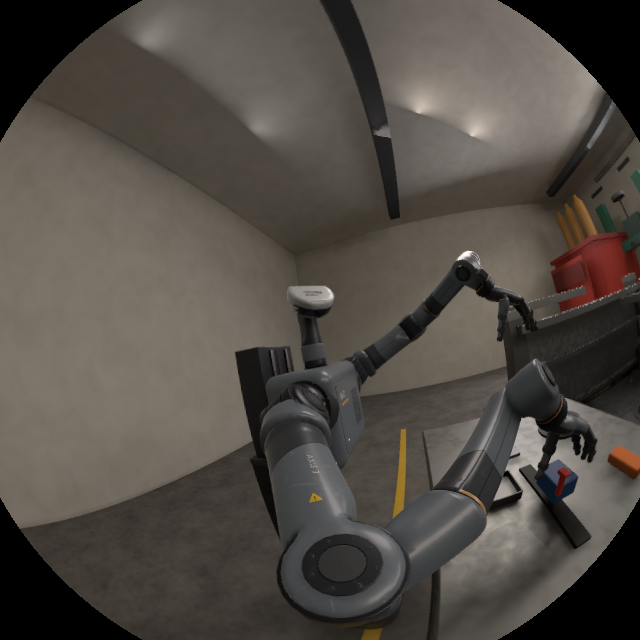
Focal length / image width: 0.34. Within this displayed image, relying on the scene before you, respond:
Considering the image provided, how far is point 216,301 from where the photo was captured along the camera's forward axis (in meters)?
3.09

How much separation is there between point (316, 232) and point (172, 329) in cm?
413.9

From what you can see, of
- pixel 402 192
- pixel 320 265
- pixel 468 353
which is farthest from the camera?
pixel 320 265

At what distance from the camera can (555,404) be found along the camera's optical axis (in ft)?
0.57

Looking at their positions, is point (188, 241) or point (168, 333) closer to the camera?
point (168, 333)

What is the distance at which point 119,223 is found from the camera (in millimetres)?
1599

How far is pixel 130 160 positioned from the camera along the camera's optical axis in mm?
1583

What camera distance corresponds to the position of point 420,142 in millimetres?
2526

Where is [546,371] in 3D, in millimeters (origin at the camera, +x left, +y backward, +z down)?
(-325, -190, 74)

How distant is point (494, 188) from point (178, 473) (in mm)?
7857

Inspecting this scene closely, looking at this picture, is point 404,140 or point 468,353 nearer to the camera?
point 404,140

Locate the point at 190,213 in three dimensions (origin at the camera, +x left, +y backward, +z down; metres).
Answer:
(2.003, -2.729, -1.647)

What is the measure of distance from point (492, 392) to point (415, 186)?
4217 mm

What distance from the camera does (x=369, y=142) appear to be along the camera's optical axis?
8.497ft

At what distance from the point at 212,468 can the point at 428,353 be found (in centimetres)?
489.1

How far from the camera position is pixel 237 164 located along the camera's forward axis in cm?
265.5

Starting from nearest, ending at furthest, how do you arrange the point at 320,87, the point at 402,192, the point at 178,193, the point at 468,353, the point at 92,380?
the point at 92,380, the point at 320,87, the point at 178,193, the point at 402,192, the point at 468,353

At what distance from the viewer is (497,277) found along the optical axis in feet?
13.97

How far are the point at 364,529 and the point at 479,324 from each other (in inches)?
226.24

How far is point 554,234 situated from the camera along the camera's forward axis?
11.388ft

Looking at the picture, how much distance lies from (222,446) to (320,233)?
5.04 m

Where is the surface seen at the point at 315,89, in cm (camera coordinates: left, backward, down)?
(5.4, -161.0, -277.4)
